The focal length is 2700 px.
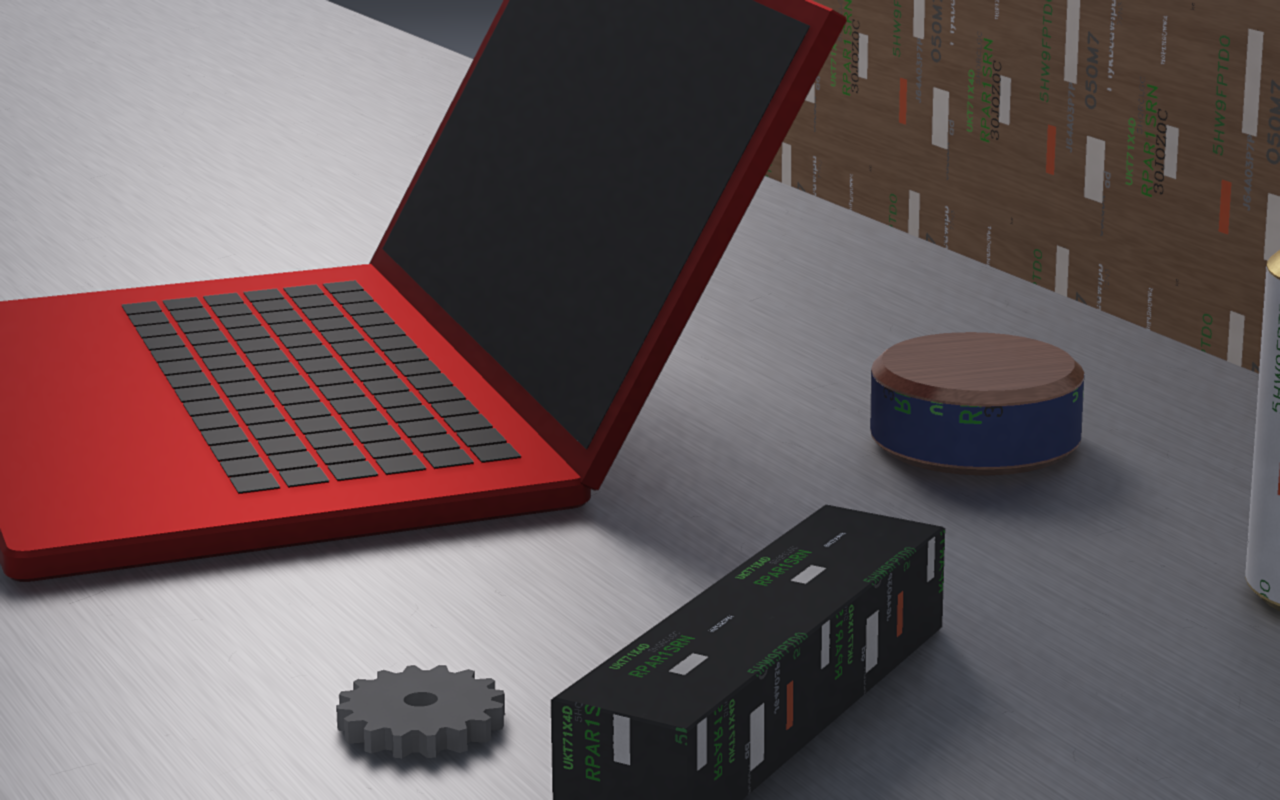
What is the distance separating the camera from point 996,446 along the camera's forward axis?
1.053 m

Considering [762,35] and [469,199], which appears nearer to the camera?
[762,35]

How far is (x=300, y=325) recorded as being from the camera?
121.4cm

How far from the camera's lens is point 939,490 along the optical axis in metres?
1.046

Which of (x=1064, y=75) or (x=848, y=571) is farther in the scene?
(x=1064, y=75)

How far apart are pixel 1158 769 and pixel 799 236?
620mm

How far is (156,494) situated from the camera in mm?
1014

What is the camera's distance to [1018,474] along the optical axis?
1.062 meters

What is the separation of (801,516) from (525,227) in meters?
0.218

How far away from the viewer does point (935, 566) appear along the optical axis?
0.904 meters

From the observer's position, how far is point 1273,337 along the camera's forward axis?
2.974 feet

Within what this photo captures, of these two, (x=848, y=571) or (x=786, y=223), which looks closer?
(x=848, y=571)

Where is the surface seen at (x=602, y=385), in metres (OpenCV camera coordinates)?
(-0.014, -0.006, 1.042)

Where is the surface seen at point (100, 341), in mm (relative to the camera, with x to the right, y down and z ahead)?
(-239, -26, 1197)

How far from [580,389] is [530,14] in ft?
0.885

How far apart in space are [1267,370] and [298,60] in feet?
3.459

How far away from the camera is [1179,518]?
101.5cm

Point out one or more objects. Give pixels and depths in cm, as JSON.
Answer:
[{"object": "laptop", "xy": [442, 322], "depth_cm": 120.6}, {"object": "can", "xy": [976, 403], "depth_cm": 104.8}]
